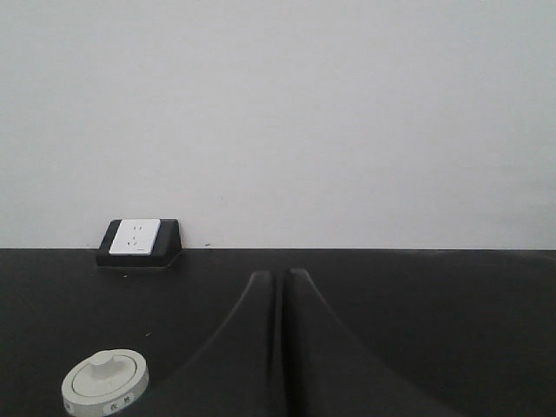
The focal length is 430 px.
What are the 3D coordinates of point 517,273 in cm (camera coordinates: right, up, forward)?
(41.7, -13.6, 75.1)

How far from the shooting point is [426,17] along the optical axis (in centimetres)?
73.9

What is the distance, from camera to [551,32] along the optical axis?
72.7 centimetres

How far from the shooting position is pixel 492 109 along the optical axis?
778 millimetres

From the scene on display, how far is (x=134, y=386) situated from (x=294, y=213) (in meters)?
0.516

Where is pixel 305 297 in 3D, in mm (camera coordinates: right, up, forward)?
(7, -24, 101)

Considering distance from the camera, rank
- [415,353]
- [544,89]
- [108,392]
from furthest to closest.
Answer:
1. [544,89]
2. [415,353]
3. [108,392]

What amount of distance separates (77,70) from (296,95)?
43.2 cm

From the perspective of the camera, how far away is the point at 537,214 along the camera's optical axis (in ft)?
2.730

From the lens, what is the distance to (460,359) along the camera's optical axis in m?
0.545

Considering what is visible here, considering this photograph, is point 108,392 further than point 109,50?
No

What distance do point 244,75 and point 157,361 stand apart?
513 mm

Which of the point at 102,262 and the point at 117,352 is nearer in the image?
the point at 117,352

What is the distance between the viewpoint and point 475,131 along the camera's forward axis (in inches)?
31.27

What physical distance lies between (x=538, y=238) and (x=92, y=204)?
915 mm

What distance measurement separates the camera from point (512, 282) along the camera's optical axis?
0.723 metres

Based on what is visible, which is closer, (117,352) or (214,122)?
(117,352)

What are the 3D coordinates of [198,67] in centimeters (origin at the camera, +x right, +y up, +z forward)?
(-14.8, 24.1, 81.2)

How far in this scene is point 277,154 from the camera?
2.779ft

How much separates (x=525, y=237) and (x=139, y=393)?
758mm

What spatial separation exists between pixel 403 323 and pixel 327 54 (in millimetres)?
475

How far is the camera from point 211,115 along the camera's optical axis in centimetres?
83.8

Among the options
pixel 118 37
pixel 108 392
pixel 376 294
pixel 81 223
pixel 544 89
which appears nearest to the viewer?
pixel 108 392
